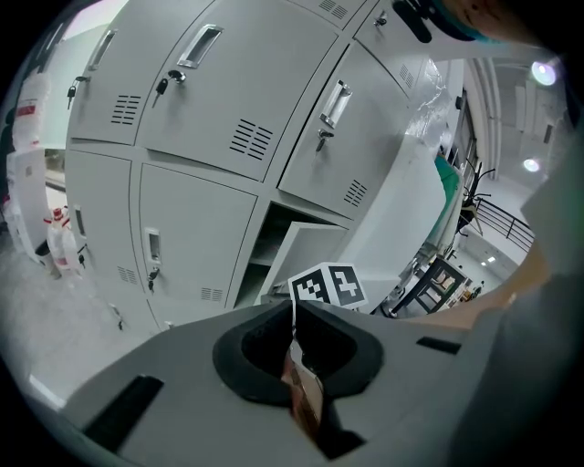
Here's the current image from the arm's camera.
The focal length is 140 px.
The camera sees the point at (330, 113) at a depth of 224 mm.
The estimated distance from the point at (335, 160) to the point at (359, 116) is 131 mm.
In this image, the depth of the point at (359, 116) is roughly 245 mm.
The real-world distance between the point at (190, 166) and the point at (400, 217) is approximately 598 mm.
The depth of the point at (400, 217) is 397 mm.
Checking the point at (190, 166) against the point at (335, 160), the farther from the camera turns out to be the point at (335, 160).
Relative to the camera, the point at (261, 132) sits at a depth of 226 mm.
